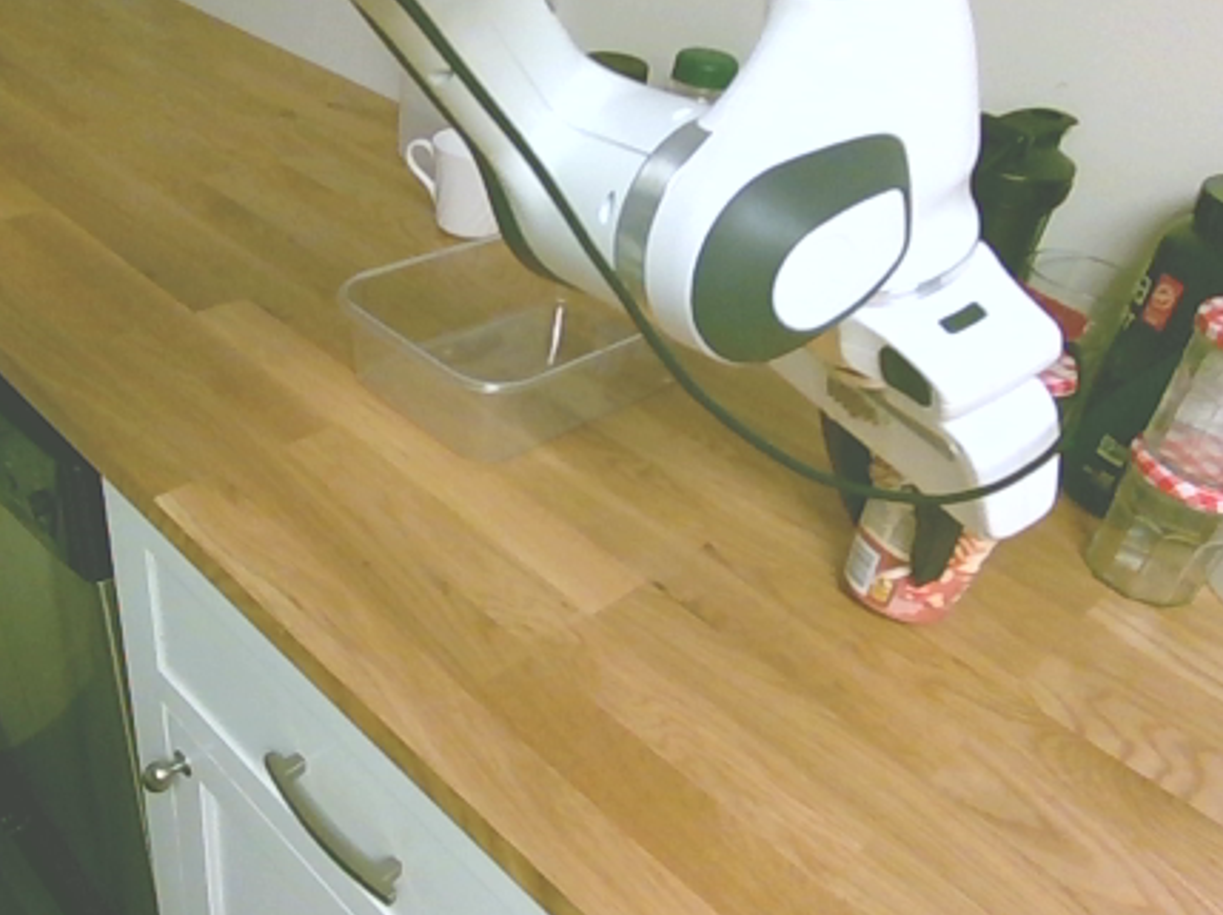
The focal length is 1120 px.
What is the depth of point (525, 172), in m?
0.484
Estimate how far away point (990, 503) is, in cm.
50.3
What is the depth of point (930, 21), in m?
0.418
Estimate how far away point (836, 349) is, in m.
0.524
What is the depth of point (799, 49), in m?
0.420
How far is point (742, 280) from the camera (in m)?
0.414
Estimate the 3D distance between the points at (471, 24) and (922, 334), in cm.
23.3
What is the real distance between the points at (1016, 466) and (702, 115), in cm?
21.1
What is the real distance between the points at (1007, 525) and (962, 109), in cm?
18.8
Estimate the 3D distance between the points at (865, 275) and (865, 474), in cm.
24.3
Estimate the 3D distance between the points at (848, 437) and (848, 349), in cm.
12.6
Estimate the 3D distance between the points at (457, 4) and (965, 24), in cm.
19.4
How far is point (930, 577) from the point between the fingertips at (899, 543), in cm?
3.5
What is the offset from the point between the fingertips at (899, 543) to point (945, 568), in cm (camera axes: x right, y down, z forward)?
1.5, 1.3, -2.9
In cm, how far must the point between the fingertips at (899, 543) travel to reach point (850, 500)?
3.7
